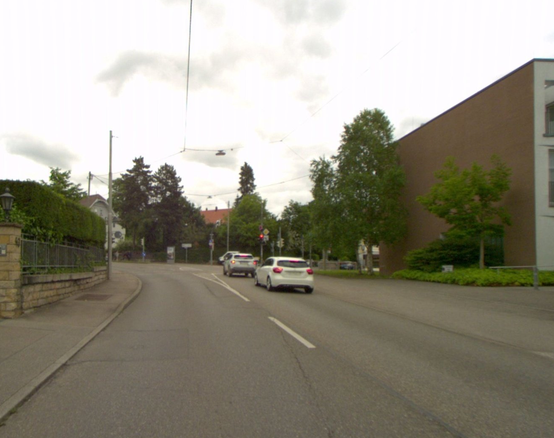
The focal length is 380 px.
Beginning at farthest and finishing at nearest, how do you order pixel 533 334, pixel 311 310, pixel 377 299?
pixel 377 299
pixel 311 310
pixel 533 334

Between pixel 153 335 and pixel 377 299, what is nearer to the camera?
pixel 153 335

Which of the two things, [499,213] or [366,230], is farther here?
[366,230]

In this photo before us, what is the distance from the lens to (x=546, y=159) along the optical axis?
21.3 meters

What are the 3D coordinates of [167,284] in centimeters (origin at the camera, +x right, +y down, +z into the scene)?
(-576, 342, 1937)

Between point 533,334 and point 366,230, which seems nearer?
point 533,334

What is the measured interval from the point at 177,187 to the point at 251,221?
43.9 ft

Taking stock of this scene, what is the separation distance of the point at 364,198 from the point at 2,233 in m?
23.5

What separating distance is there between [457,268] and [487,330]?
13.1 metres

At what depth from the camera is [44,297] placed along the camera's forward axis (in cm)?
882

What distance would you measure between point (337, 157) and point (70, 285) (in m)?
20.5

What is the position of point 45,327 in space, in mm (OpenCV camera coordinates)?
(-5049, 2348, 7338)

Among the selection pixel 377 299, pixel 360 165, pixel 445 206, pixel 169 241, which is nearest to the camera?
pixel 377 299

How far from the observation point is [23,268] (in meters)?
7.77

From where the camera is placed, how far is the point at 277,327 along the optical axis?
27.5 feet

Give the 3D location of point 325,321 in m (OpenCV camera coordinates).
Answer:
(1.08, 2.48, 9.69)

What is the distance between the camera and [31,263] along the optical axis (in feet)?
27.6

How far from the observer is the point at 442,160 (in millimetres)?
27386

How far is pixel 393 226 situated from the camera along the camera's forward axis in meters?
27.7

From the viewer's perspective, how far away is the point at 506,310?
1291 cm

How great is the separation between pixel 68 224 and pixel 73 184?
46.8 ft

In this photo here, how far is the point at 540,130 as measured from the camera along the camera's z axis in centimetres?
2126

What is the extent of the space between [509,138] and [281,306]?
53.7ft
